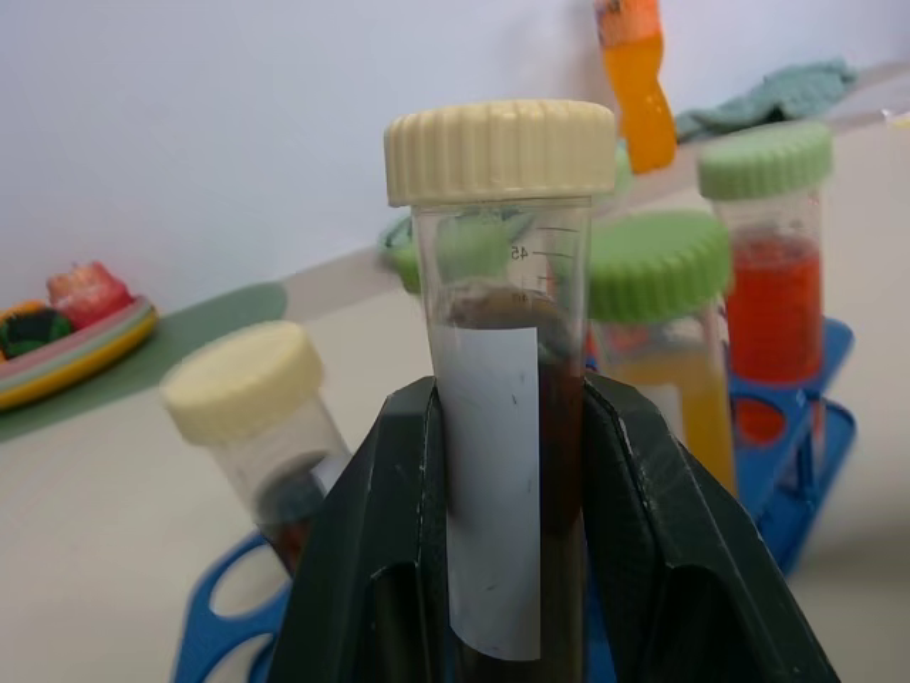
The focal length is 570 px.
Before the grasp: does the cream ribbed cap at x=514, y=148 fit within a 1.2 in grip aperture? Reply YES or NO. YES
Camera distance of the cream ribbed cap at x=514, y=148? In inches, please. Depth: 2.8 in.
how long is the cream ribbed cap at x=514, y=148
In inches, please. close to 1.3 in
